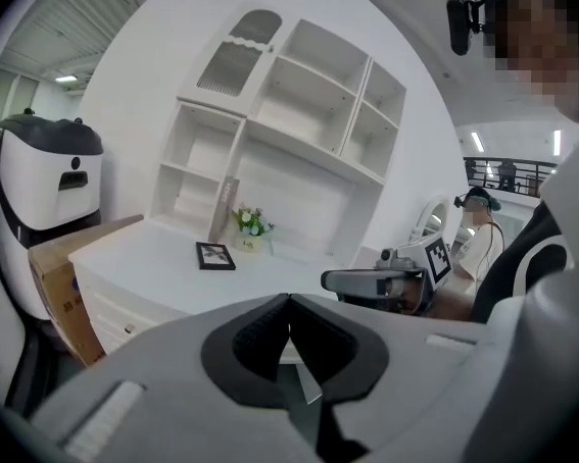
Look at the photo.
depth at the point at (x=245, y=209): 64.8 cm
which farther the point at (x=333, y=310) vs the point at (x=303, y=252): the point at (x=303, y=252)
the point at (x=224, y=172) vs the point at (x=418, y=299) nearer: the point at (x=418, y=299)
depth of the point at (x=202, y=215): 78.5 cm
lens-to-point at (x=392, y=257) distance: 21.5 cm
